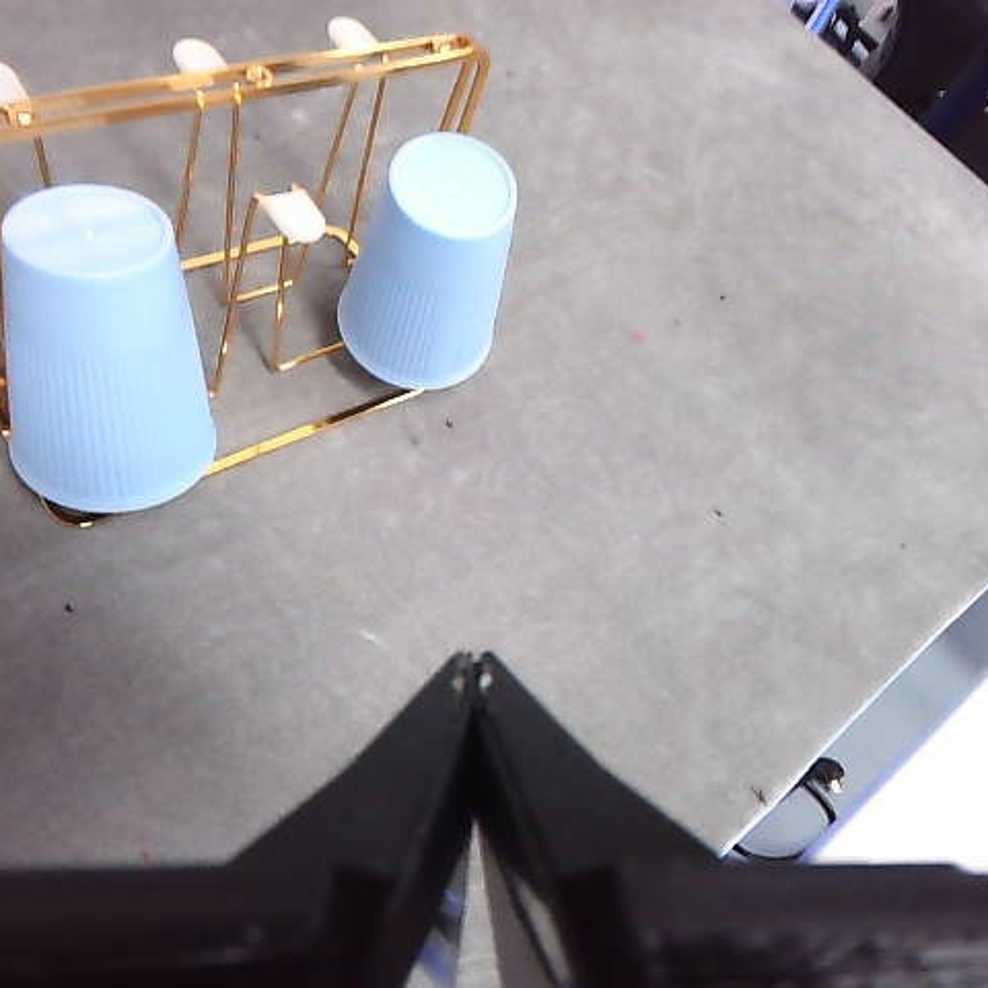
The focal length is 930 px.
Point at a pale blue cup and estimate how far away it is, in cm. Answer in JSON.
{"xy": [112, 422], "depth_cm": 35.3}
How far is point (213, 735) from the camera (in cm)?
39.5
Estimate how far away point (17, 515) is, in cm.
42.1
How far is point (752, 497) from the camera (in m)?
0.558
